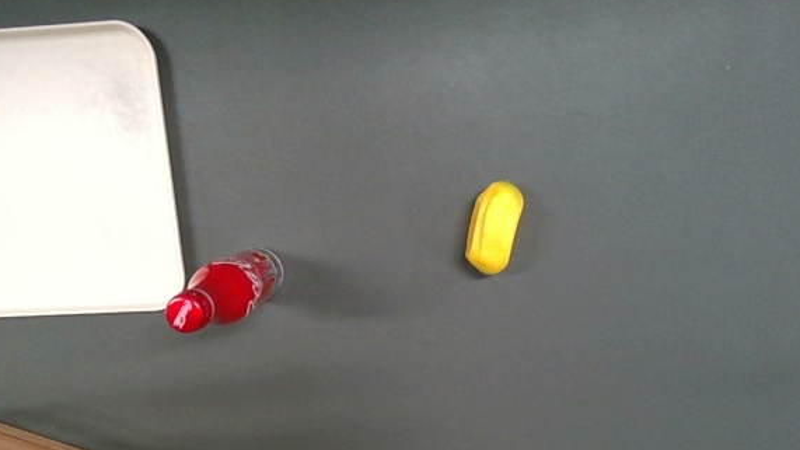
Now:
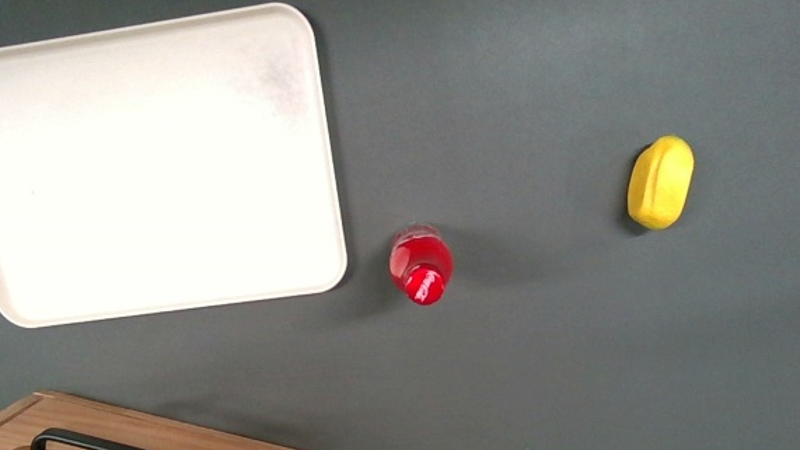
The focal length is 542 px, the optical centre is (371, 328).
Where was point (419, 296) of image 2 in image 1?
[180, 323]
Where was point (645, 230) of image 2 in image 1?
[480, 273]
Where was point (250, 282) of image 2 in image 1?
[91, 295]
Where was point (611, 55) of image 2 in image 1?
[451, 98]
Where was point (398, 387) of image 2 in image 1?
[238, 413]
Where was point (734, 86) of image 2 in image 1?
[573, 138]
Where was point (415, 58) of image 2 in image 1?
[257, 85]
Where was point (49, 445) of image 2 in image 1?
out of view
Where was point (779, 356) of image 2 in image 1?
[623, 413]
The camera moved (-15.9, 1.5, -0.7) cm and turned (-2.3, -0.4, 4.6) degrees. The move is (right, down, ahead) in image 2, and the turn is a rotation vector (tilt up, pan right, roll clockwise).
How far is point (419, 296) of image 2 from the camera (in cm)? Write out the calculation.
Same point in image 1: (180, 323)
Lens distortion: small
Without the rotation = (180, 323) rotated by (2.3, 0.4, -4.6) degrees = (183, 316)
Shift in x = 183 - 419 = -236 px
Pixels from centre = 183 - 371 = -188 px
Depth = (focal length * move right - pixels from centre * move ahead) / shift = (542 * (-15.9) - (-188) * (-0.7)) / (-236) = (-8617.8 - 131.6) / (-236) = -8749.4 / (-236) = 37.1 cm
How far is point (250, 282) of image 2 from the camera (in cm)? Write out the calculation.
Same point in image 1: (91, 295)
Lens distortion: small
Without the rotation = (91, 295) rotated by (2.3, 0.4, -4.6) degrees = (92, 296)
Shift in x = 92 - 250 = -158 px
Pixels from centre = 92 - 371 = -279 px
Depth = (focal length * move right - pixels from centre * move ahead) / shift = (542 * (-15.9) - (-279) * (-0.7)) / (-158) = (-8617.8 - 195.3) / (-158) = -8813.1 / (-158) = 55.8 cm
